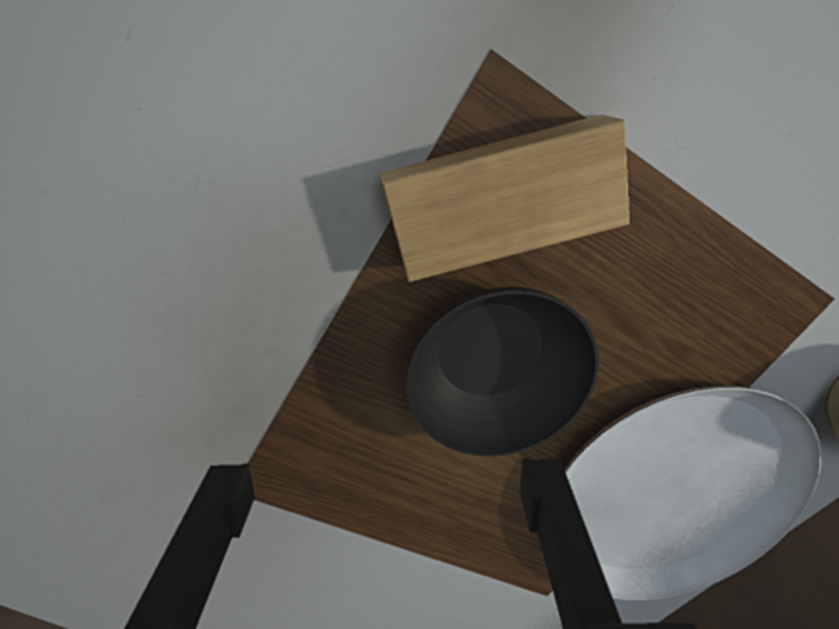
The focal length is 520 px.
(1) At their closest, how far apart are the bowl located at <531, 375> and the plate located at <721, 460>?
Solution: around 4.1 cm
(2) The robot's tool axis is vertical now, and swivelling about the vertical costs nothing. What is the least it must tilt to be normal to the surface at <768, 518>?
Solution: around 36°
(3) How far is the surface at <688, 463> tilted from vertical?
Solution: around 90°
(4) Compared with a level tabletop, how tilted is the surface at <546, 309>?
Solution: around 50°
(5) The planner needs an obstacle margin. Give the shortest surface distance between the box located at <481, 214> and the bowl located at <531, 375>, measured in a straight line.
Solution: around 1.5 cm
